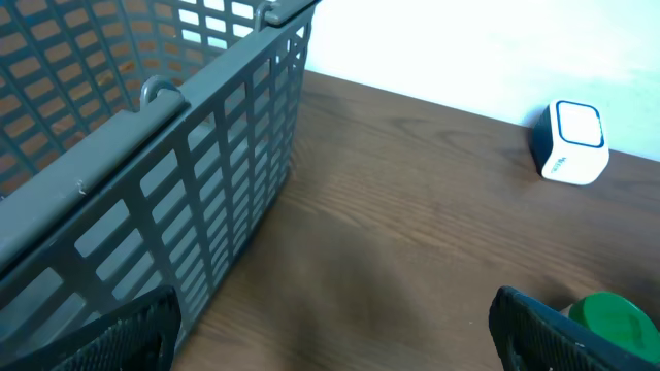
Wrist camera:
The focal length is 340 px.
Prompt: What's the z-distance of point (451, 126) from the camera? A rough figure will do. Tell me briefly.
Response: Around 61 cm.

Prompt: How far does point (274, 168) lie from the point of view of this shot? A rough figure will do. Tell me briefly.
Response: Maybe 36 cm.

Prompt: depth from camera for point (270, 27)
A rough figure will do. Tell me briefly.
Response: Somewhere near 21 cm.

